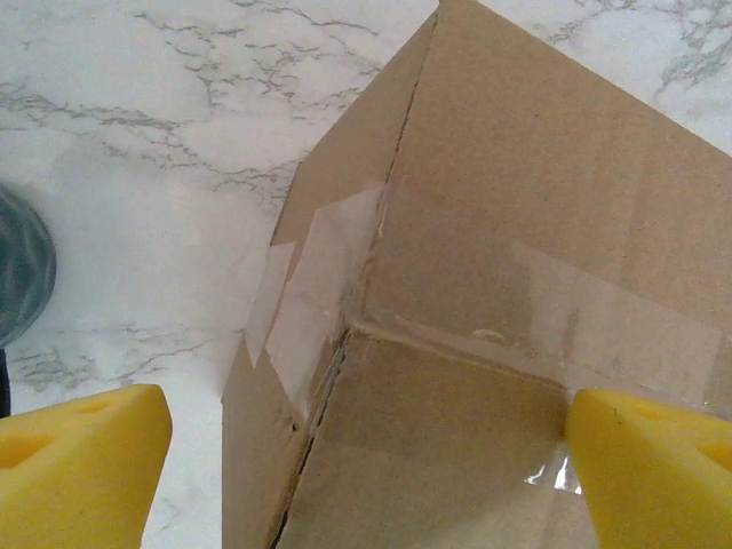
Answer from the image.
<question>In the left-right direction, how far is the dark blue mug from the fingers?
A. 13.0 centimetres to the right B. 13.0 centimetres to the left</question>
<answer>B. 13.0 centimetres to the left</answer>
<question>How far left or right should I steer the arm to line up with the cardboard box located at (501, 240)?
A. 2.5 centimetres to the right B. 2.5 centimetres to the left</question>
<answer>A. 2.5 centimetres to the right</answer>
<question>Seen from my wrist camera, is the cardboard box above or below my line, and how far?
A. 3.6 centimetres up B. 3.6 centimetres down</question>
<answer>A. 3.6 centimetres up</answer>
